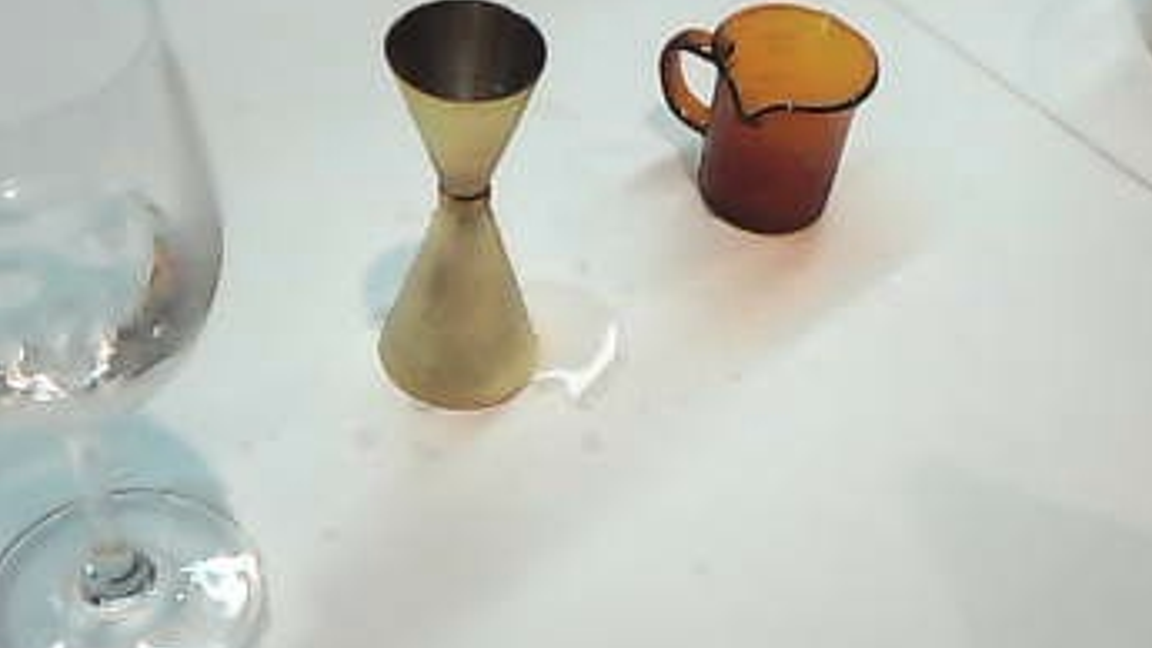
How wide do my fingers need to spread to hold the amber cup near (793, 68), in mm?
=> Around 60 millimeters
